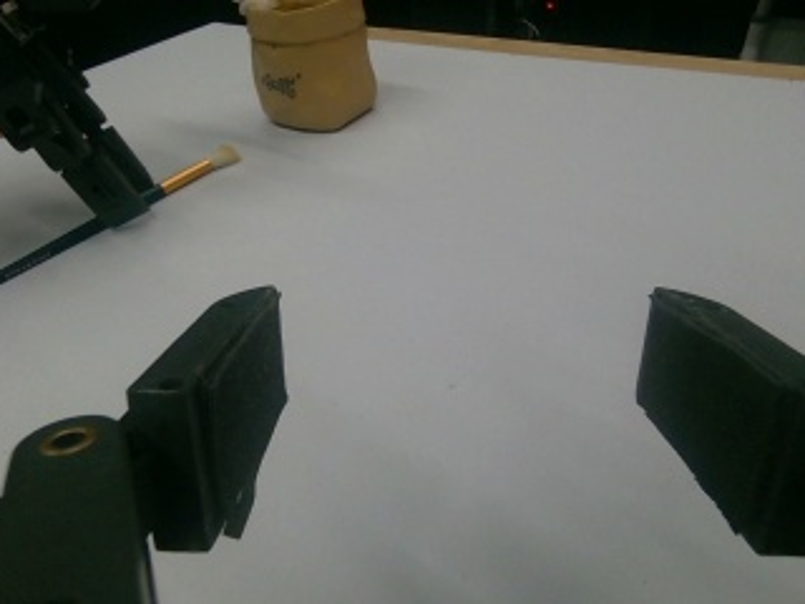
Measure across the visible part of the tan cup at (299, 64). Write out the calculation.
Real size ≈ 8.0 cm
Opposite edges: (252, 72), (369, 53)
Size in pixels = √((369 - 252)² + (72 - 53)²) = 119 px
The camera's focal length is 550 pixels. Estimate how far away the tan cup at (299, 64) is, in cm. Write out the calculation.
Depth = focal length · real size / size in pixels = 550 · 8.0 / 119 = 37.0 cm
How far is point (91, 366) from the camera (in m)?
0.218
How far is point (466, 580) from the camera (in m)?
0.141
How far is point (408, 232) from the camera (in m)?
0.267
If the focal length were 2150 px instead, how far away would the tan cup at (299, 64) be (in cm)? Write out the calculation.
Depth = focal length · real size / size in pixels = 2150 · 8.0 / 119 = 144.5 cm
